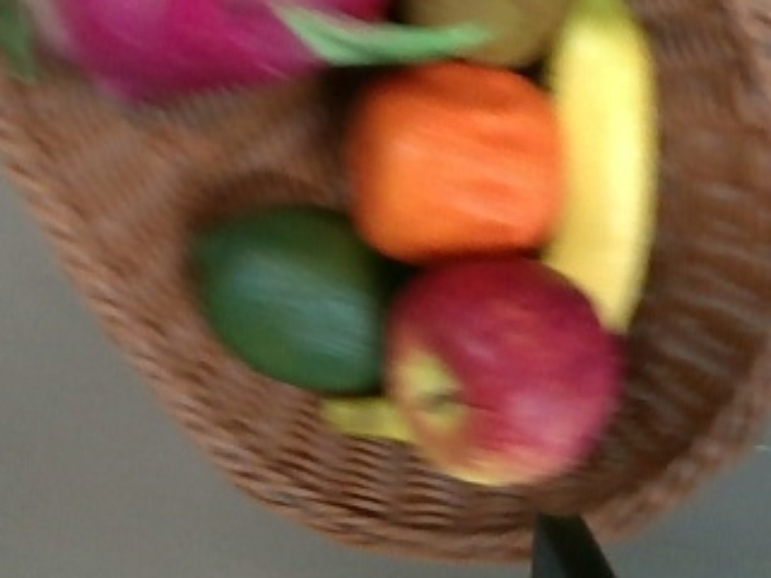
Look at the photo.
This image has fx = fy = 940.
Turning the image 90 degrees clockwise, in which half would the long yellow banana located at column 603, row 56 land, bottom or top?
1: top
2: bottom
-> 2
From the camera's view, to sweep the long yellow banana away from the gripper, do you sweep to the left?
1: yes
2: no
-> 2
